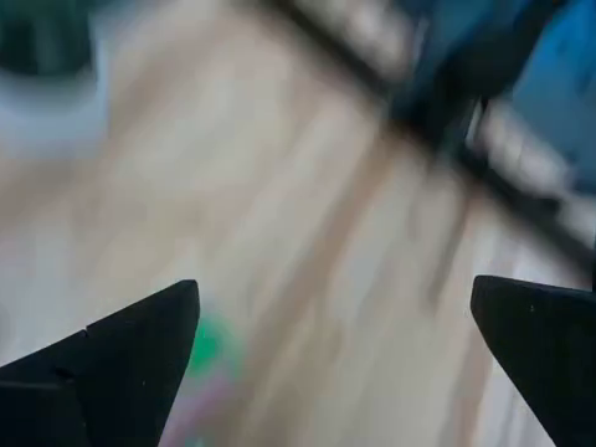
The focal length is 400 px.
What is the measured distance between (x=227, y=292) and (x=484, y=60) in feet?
1.216

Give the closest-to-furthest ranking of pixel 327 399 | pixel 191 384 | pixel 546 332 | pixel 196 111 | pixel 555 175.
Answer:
pixel 546 332 → pixel 191 384 → pixel 327 399 → pixel 196 111 → pixel 555 175

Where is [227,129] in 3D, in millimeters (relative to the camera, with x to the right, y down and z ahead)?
(-77, -103, 443)

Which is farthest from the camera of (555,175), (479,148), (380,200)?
(555,175)

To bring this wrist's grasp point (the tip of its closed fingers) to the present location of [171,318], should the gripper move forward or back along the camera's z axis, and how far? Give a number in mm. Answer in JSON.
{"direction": "back", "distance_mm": 21}

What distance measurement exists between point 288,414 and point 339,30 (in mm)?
511

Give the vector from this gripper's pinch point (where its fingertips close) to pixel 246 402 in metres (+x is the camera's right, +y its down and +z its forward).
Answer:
(-0.054, 0.133, 0.230)

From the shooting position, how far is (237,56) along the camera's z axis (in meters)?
0.491

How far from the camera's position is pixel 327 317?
40.3 cm

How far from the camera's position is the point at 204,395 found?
328 mm

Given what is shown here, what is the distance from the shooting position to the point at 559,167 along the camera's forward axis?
0.681 m

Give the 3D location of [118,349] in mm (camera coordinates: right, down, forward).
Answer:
(-31, 22, 69)

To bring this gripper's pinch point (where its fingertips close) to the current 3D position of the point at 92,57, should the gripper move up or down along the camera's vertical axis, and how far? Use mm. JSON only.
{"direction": "up", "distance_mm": 153}

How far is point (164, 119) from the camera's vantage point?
415 mm

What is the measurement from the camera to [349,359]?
15.56 inches

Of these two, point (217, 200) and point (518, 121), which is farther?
point (518, 121)

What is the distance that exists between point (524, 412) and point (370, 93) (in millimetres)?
441

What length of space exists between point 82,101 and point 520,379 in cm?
35.0

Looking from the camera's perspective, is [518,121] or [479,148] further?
[518,121]

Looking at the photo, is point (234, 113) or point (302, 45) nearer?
point (234, 113)

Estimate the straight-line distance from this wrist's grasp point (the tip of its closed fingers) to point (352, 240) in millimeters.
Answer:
348

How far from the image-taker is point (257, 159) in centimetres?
44.3

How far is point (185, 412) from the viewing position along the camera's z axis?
1.042 feet

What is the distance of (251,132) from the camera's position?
45.4 centimetres

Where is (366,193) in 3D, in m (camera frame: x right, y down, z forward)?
(0.084, -0.037, 0.490)

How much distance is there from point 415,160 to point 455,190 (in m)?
0.072

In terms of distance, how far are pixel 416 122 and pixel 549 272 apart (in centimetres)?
29.1
